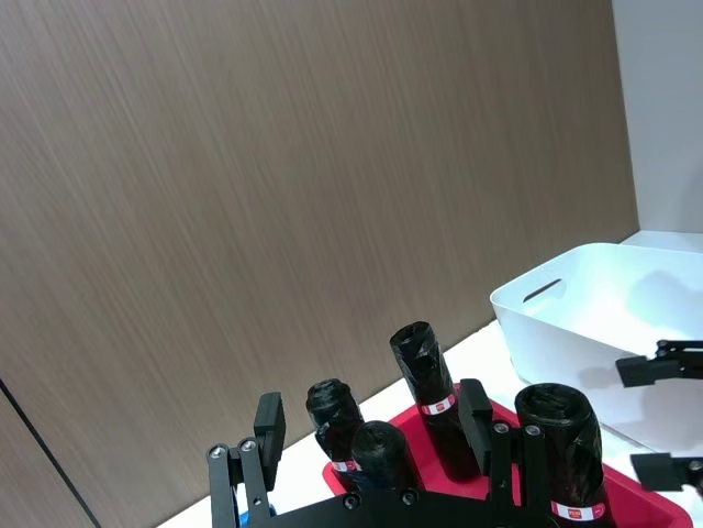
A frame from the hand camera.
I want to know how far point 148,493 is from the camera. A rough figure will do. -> Depth: 50 centimetres.
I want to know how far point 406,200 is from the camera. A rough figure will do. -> Depth: 61 centimetres.
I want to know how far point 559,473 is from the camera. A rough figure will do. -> Depth: 27 centimetres.
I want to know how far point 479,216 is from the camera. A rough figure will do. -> Depth: 67 centimetres.
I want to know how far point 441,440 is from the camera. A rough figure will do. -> Depth: 42 centimetres.
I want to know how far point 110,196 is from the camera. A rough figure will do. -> Depth: 45 centimetres.
